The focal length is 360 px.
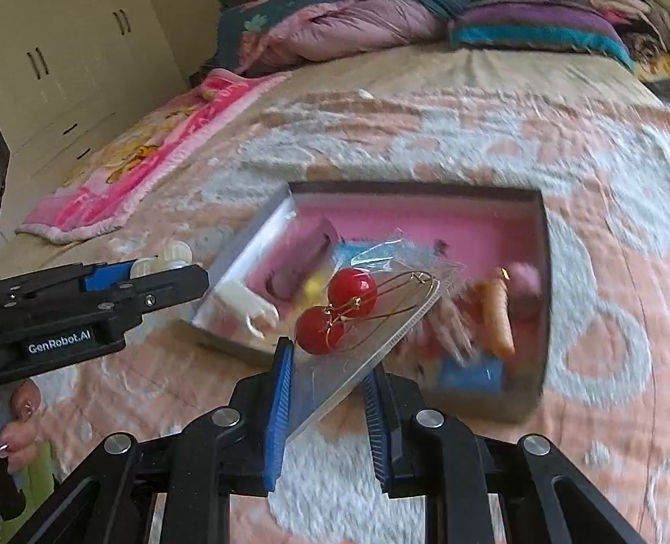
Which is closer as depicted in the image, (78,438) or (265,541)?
(265,541)

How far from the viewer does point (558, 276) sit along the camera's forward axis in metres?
0.274

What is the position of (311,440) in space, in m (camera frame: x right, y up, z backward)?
(-0.017, -0.121, -0.237)

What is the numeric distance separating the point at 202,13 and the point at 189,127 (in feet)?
6.482

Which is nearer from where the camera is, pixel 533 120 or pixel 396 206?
pixel 396 206

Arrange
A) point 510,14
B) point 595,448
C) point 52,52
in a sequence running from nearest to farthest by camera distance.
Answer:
point 595,448 < point 510,14 < point 52,52

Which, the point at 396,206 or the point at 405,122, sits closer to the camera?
the point at 396,206

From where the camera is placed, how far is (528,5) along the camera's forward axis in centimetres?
77.4

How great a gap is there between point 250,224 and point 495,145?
362 millimetres

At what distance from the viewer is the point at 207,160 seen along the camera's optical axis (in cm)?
68.4

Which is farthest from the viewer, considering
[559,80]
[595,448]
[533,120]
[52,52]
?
[52,52]

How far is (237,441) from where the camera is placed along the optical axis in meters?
0.073

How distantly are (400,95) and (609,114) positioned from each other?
430mm

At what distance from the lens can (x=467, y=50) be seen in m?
0.904

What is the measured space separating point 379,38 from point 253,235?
1081 mm

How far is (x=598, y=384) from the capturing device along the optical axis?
19.5 centimetres

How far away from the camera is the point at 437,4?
95.6 cm

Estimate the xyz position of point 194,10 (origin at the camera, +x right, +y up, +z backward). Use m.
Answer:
(-1.038, 1.944, -1.985)

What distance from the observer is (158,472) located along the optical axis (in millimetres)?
61

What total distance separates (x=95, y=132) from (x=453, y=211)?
96.98 inches

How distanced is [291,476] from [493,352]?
0.160m

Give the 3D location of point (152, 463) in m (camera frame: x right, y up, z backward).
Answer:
(-0.040, -0.043, -0.064)

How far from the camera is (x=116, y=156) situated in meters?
1.015
